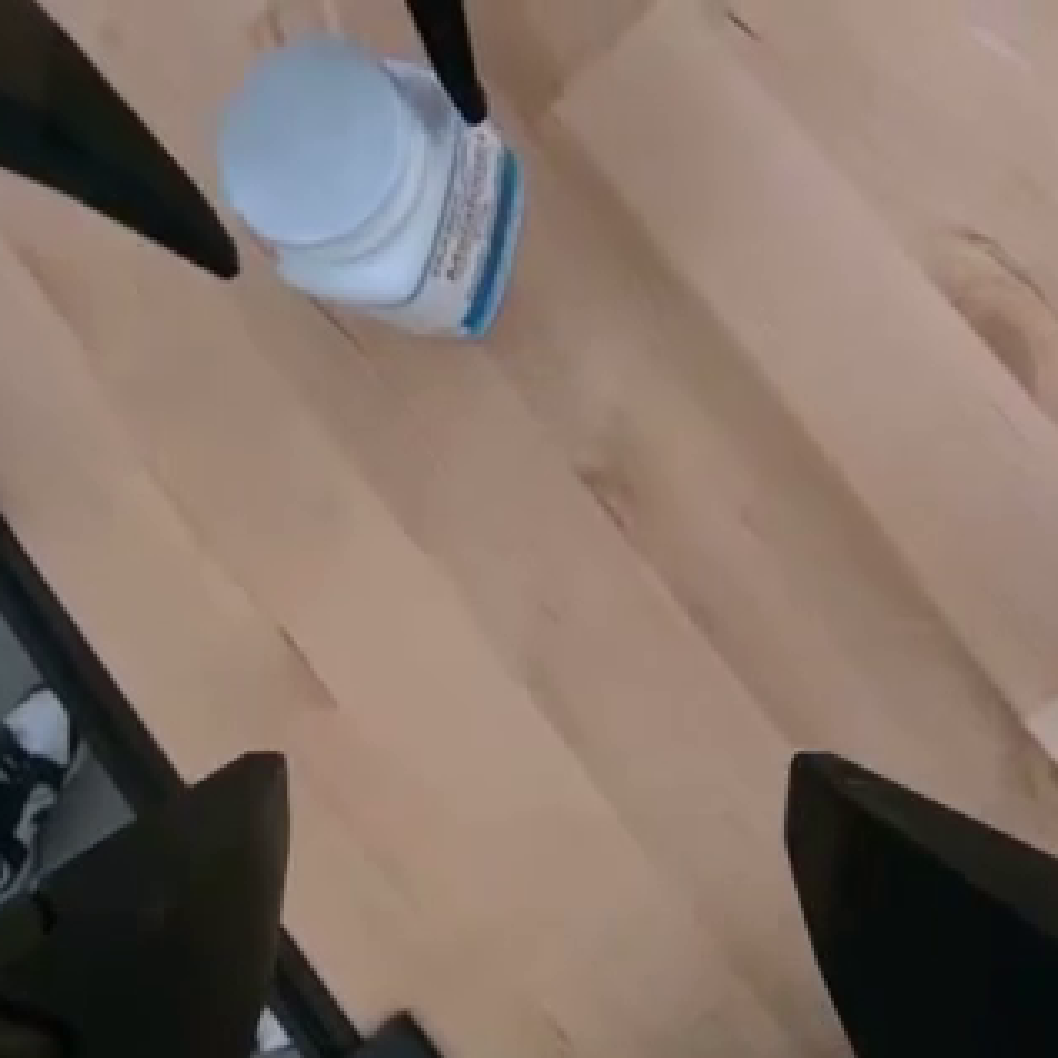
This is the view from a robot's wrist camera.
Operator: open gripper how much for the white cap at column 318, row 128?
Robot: 1.5 inches
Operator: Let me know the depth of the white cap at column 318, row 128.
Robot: 8.1 inches
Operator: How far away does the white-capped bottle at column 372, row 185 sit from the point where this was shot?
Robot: 8.1 inches
